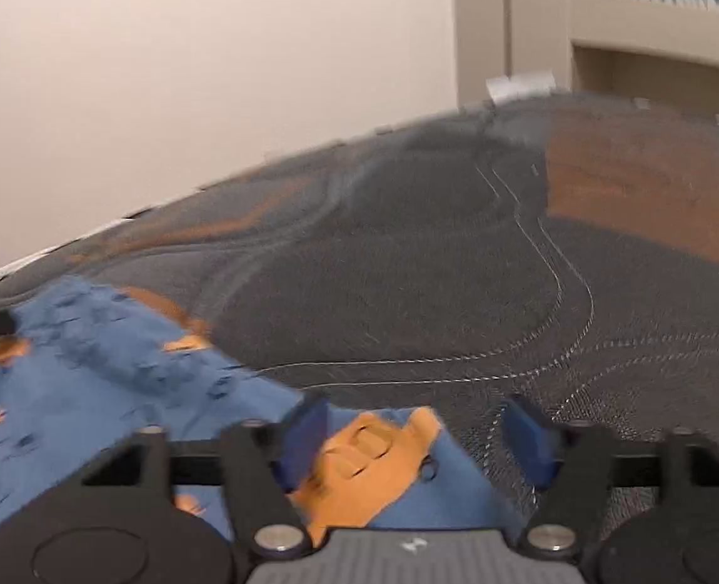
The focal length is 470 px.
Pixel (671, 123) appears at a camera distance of 74 cm.
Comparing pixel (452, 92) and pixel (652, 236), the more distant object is pixel (452, 92).
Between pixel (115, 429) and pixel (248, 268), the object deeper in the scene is pixel (248, 268).
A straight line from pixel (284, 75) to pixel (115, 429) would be 142 cm long.
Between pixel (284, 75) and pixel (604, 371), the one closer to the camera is pixel (604, 371).
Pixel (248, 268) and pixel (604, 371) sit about 26 cm from each other.
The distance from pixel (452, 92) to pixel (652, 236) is 175 cm.
